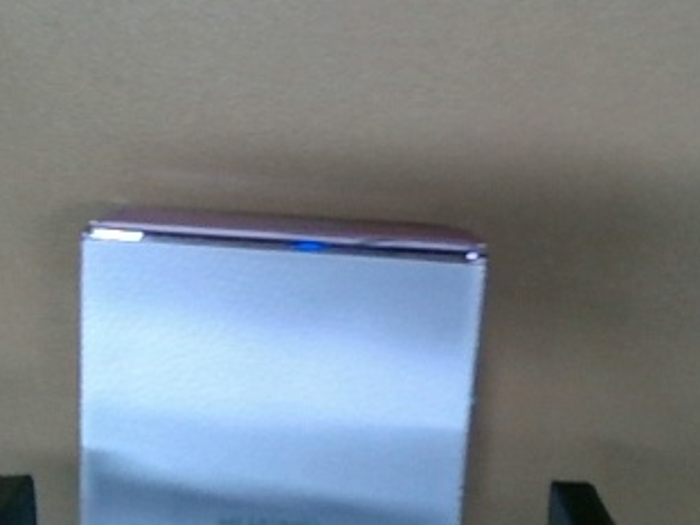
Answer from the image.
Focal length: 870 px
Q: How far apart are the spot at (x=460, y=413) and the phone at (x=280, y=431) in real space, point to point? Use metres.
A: 0.033 metres
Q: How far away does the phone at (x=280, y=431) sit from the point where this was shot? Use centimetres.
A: 16.4 centimetres
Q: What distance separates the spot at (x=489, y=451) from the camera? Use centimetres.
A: 18.4 centimetres
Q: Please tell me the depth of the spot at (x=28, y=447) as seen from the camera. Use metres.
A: 0.187 metres
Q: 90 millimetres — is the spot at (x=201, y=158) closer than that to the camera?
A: No
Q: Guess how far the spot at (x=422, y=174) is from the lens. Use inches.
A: 6.6 inches
